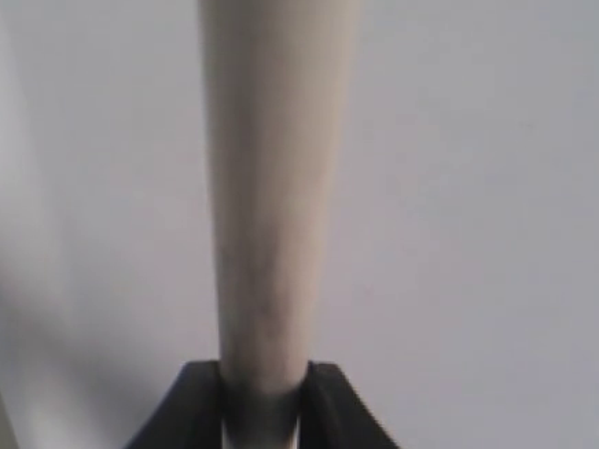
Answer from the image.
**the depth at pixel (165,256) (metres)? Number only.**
0.150

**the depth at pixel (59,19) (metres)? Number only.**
0.129

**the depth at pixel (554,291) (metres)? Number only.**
0.154

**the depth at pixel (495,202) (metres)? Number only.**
0.146

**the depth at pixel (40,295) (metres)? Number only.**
0.152

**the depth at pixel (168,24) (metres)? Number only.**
0.130

